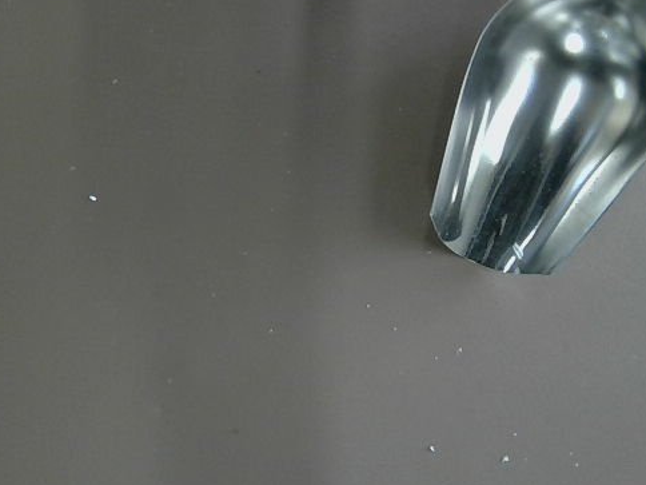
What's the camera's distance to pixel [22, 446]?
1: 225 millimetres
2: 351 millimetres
2

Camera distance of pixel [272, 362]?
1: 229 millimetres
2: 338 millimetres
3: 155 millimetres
2

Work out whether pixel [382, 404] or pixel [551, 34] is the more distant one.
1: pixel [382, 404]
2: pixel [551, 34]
1

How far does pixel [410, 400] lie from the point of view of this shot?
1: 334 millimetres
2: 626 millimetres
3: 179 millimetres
1

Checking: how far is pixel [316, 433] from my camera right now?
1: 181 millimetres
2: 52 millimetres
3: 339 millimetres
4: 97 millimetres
3

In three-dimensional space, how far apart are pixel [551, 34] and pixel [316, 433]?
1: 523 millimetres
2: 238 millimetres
2

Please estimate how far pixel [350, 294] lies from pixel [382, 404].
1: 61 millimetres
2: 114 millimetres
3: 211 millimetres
1

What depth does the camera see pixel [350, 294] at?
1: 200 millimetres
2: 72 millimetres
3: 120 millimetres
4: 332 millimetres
4

